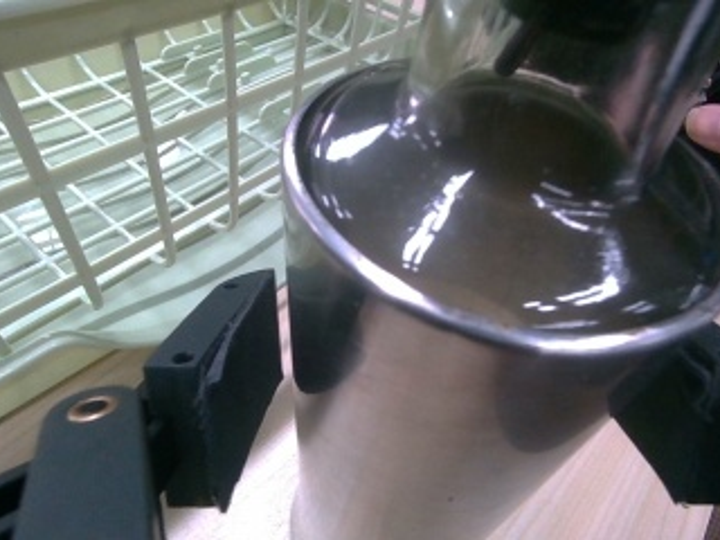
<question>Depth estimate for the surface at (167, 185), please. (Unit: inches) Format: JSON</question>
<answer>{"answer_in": 10.5}</answer>
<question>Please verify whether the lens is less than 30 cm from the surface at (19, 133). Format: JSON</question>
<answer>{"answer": true}</answer>
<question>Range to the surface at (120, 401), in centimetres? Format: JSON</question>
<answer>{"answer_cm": 6.6}</answer>
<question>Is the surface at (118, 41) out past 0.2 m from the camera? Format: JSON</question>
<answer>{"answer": false}</answer>
